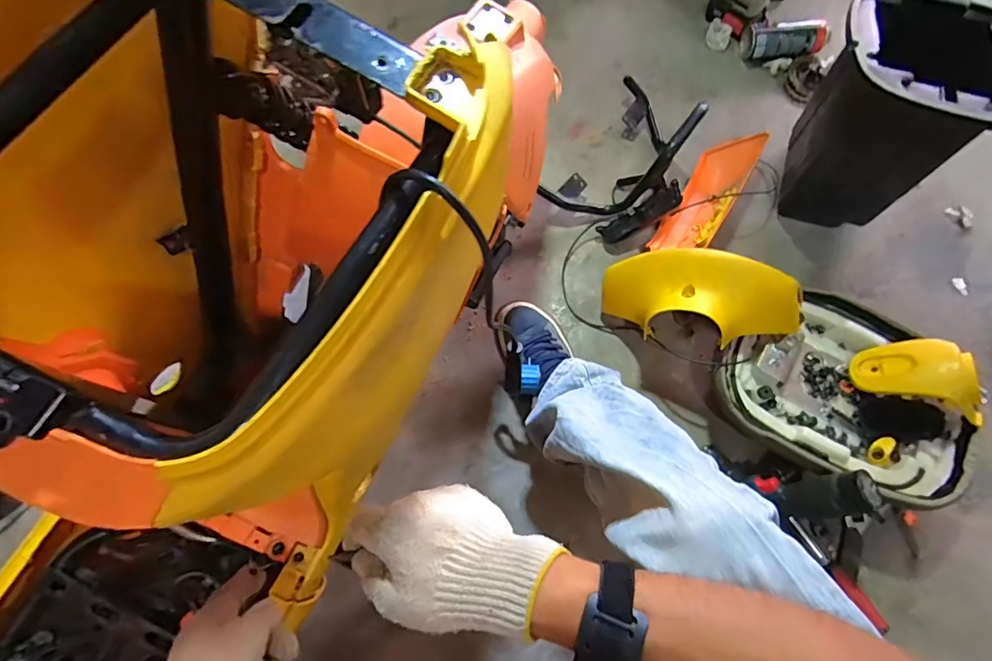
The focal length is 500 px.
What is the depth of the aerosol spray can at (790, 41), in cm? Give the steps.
Edge pixels: (741, 43), (828, 38)
Real size ≈ 18.7 cm
Apparent size = √((828 − 741)² + (43 − 38)²) = 87 px
Distance = focal length × real size / apparent size = 500 × 18.7 / 87 = 107.5 cm
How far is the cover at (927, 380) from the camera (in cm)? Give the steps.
Edge pixels: (850, 360), (985, 401)
Real size ≈ 20.8 cm
Apparent size = √((985 − 850)² + (401 − 360)²) = 141 px
Distance = focal length × real size / apparent size = 500 × 20.8 / 141 = 73.8 cm
